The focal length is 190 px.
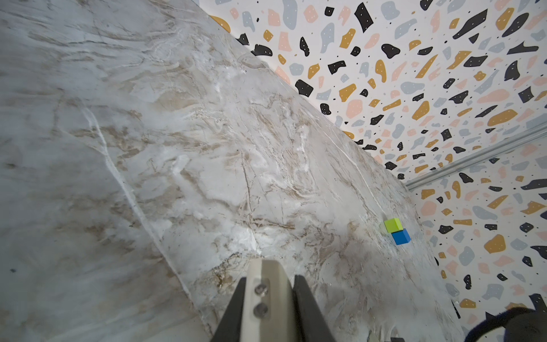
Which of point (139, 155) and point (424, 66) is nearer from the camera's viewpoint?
point (139, 155)

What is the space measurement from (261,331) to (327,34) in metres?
0.562

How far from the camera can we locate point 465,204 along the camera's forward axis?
705mm

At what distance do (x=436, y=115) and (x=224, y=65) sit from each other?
0.660 metres

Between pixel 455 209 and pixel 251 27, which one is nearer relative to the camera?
pixel 251 27

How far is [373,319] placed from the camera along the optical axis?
33.2 cm

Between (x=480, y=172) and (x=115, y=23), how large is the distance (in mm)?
1086

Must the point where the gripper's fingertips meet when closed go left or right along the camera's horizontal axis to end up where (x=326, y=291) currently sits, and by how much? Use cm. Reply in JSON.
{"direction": "right", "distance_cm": 8.7}

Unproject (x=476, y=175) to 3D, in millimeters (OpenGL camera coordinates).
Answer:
(763, 16, -709)

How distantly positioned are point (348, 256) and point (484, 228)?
0.646m

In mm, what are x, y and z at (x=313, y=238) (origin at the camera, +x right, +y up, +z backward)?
(73, -92, -323)

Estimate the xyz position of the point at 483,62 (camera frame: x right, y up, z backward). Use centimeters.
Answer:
(54.0, 27.8, -48.6)

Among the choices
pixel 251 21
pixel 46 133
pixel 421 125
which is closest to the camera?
pixel 46 133

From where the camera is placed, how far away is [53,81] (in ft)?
0.609

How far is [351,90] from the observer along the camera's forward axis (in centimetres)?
56.4

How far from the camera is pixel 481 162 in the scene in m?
0.709

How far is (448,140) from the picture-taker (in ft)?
2.218

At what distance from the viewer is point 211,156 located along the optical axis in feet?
0.858

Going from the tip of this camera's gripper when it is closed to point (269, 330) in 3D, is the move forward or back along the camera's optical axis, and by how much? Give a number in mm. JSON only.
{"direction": "back", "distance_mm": 31}

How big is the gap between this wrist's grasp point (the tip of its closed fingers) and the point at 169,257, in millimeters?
133

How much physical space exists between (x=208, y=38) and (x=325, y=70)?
0.312 m

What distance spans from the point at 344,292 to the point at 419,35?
0.559 metres

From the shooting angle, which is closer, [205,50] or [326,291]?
[326,291]

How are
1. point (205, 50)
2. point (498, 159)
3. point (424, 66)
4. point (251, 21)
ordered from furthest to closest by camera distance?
point (498, 159) > point (424, 66) > point (251, 21) > point (205, 50)

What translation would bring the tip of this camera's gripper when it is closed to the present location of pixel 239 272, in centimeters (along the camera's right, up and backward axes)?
(-3.4, -4.9, -12.7)

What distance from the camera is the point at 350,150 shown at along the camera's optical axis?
597 mm

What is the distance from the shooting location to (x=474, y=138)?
2.173 ft
